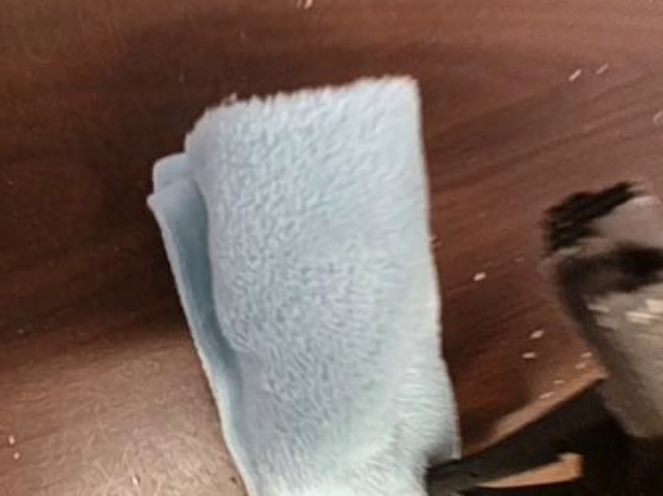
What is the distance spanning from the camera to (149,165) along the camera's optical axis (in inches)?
6.56

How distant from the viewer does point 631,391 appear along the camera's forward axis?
9.6cm

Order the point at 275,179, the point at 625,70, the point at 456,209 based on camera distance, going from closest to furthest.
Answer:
the point at 275,179
the point at 456,209
the point at 625,70

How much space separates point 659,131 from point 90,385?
29.2 cm

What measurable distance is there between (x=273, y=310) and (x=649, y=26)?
0.267 metres

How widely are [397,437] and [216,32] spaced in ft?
0.478

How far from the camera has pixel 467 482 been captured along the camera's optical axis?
165mm

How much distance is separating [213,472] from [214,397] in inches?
1.40

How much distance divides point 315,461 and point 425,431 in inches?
2.15

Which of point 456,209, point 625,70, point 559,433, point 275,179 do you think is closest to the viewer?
point 275,179

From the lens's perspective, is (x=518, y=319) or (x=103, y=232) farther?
(x=518, y=319)

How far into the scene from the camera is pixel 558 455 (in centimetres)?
14.9

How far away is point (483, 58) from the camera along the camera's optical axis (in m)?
0.208

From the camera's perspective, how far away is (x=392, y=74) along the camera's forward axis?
7.67 inches

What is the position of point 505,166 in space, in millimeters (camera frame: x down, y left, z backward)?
(-34, -72, -213)

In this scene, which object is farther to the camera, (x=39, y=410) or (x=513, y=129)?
(x=513, y=129)

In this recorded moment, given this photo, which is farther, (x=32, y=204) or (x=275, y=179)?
(x=32, y=204)

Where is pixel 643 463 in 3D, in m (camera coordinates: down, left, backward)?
(0.054, -0.079, -0.114)

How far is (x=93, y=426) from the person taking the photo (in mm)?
162

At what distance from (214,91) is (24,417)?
12.7cm

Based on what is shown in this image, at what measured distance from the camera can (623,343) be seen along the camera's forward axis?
0.296ft

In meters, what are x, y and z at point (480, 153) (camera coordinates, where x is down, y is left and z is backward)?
(-0.038, -0.060, -0.208)

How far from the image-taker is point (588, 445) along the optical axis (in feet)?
0.477
